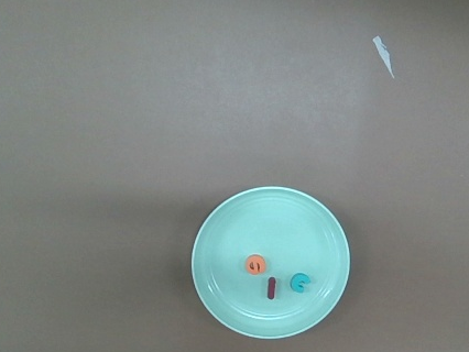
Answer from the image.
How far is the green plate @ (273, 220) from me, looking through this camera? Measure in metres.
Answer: about 0.546 m
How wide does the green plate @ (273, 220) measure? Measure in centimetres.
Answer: about 19.8 cm
